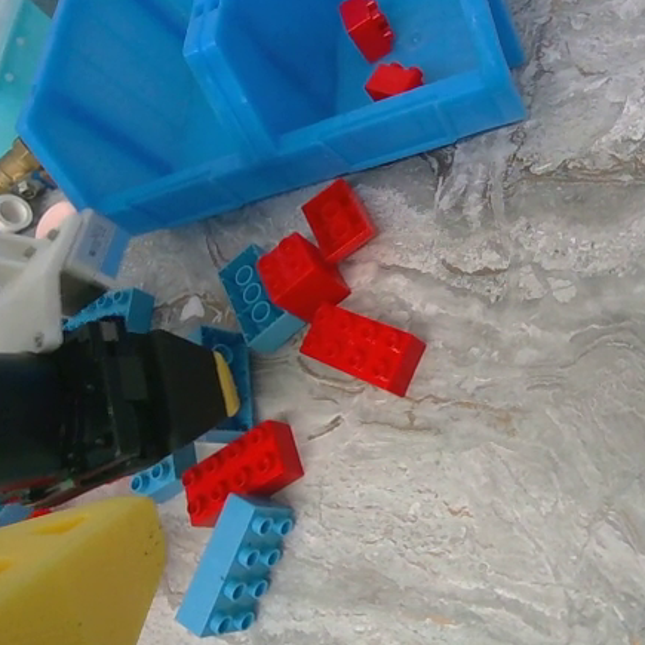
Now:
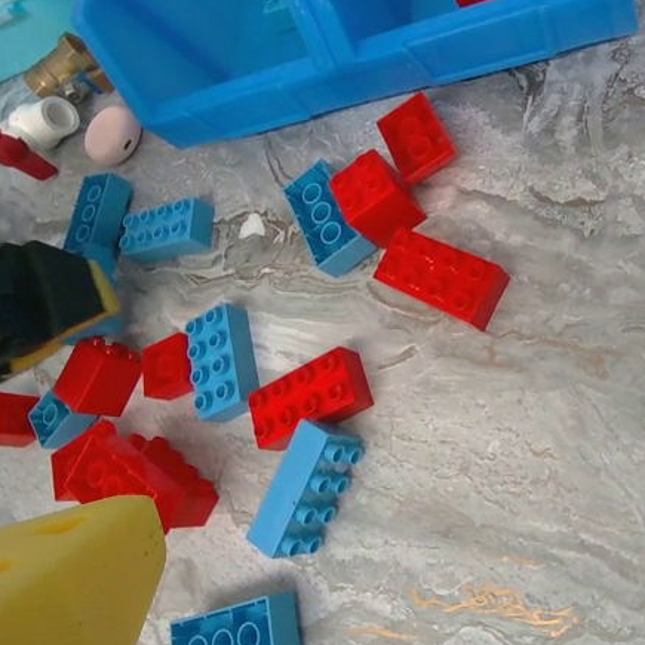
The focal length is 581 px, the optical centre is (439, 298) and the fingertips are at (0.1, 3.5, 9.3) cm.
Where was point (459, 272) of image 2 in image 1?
[376, 342]
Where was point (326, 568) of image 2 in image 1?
out of view
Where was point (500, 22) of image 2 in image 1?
[402, 116]
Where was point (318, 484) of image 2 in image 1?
[245, 557]
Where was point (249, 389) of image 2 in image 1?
[185, 467]
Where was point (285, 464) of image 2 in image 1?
[214, 540]
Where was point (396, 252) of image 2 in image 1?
[319, 327]
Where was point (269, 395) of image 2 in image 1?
[202, 471]
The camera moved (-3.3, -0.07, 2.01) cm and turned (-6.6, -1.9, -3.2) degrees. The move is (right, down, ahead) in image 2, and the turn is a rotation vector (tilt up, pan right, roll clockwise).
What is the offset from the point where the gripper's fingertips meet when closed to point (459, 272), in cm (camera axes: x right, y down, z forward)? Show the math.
Same point in image 1: (376, 342)
Lens distortion: small
With the camera's turn undone = (376, 342) rotated by (6.6, 1.9, 3.2) degrees = (395, 272)
Disparity in x = 395 - 459 = -64 px
Pixels from centre = 395 - 439 = -44 px
Depth = (focal length · move right - pixels from centre · move ahead) / disparity = (581 · (-3.3) - (-44) · 2.01) / (-64) = (-1917.3 - (-88.44)) / (-64) = -1828.86 / (-64) = 28.6 cm
Right of the camera = (x - centre x) · depth / focal length = (459 - 439) · 28.6 / 581 = 1.0 cm
Down from the camera = (y - centre y) · depth / focal length = (272 - 298) · 28.6 / 581 = -1.3 cm
From the fingertips = (right, down, depth) - fingertips = (1.0, -1.3, 28.6) - (0.1, 3.5, 9.3) = (0.9, -4.8, 19.3) cm
If I closed now, would that point be between the fingertips? no
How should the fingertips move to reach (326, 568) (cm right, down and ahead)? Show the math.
Same point in image 1: out of view, so can't triangulate
Estimated depth ≈ 28.9 cm
Right of the camera = (x - centre x) · depth / focal length = (326 - 439) · 28.9 / 581 = -5.6 cm
Down from the camera = (y - centre y) · depth / focal length = (568 - 298) · 28.9 / 581 = 13.4 cm
From the fingertips = (right, down, depth) - fingertips = (-5.6, 13.4, 28.9) - (0.1, 3.5, 9.3) = (-5.7, 9.9, 19.6) cm
If I closed now, would that point be between the fingertips? no
